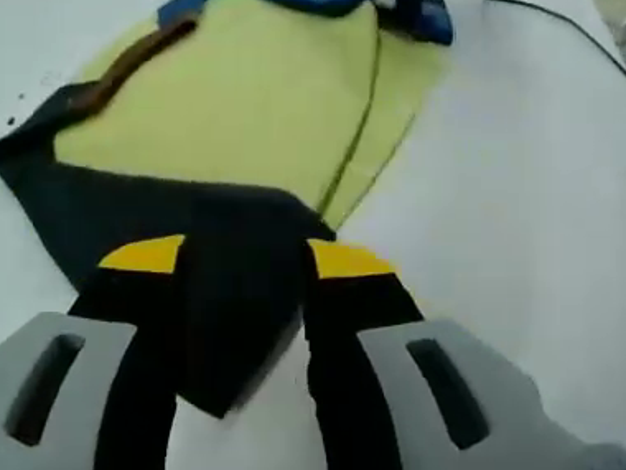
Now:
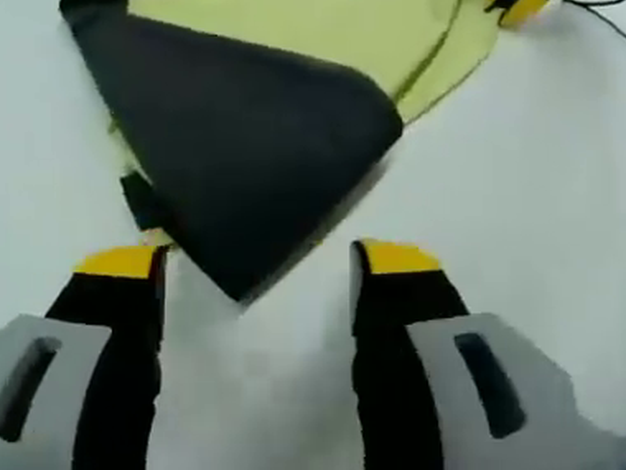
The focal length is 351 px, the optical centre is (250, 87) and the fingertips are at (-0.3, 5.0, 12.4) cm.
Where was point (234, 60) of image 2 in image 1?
[162, 201]
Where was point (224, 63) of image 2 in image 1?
[154, 206]
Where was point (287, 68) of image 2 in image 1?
[212, 201]
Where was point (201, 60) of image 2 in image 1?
[132, 206]
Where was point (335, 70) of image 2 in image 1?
[260, 196]
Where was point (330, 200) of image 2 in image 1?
[285, 315]
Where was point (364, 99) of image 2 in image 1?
[288, 217]
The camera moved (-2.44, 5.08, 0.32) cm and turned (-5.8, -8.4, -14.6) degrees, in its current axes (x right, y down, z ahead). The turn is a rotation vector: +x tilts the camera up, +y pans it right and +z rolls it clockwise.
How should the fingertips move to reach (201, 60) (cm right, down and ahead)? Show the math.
In image 1: (132, 206)
Lens distortion: too large to triangulate
Depth by eye ≈ 19.4 cm
Right of the camera = (x - centre x) × depth / focal length = (201 - 250) × 19.4 / 351 = -2.7 cm
Down from the camera = (y - centre y) × depth / focal length = (60 - 87) × 19.4 / 351 = -1.5 cm
Offset = (right, down, depth) - fingertips = (-2.7, -1.5, 19.4) - (-0.3, 5.0, 12.4) = (-2.4, -6.5, 7.0) cm
Would the fingertips close on that exact spot? no
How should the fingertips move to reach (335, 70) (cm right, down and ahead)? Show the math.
In image 1: (260, 196)
Lens distortion: small
With the camera's turn undone = (260, 196) rotated by (5.8, 8.4, 14.6) degrees = (288, 165)
Parallax in y = 165 - 70 = 95 px
Pixels from centre = 165 - 87 = 78 px
Depth = (focal length × move down - pixels from centre × move ahead) / parallax = (351 × 5.08 - 78 × 0.32) / 95 = (1783.08 - 24.96) / 95 = 1758.12 / 95 = 18.5 cm
Right of the camera = (x - centre x) × depth / focal length = (335 - 250) × 18.5 / 351 = 4.5 cm
Down from the camera = (y - centre y) × depth / focal length = (70 - 87) × 18.5 / 351 = -0.9 cm
Offset = (right, down, depth) - fingertips = (4.5, -0.9, 18.5) - (-0.3, 5.0, 12.4) = (4.8, -5.9, 6.1) cm
Would the fingertips close on that exact spot? no
